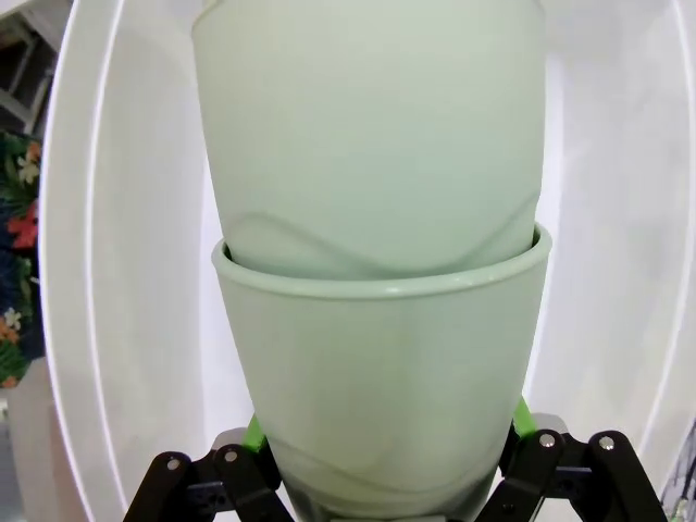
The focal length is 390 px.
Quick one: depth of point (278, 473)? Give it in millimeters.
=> 102 millimeters.
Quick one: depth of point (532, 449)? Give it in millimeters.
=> 86 millimeters.
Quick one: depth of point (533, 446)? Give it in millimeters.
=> 87 millimeters.
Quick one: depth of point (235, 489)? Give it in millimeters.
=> 82 millimeters.
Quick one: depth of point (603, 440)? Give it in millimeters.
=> 81 millimeters.
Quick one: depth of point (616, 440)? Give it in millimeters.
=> 80 millimeters.
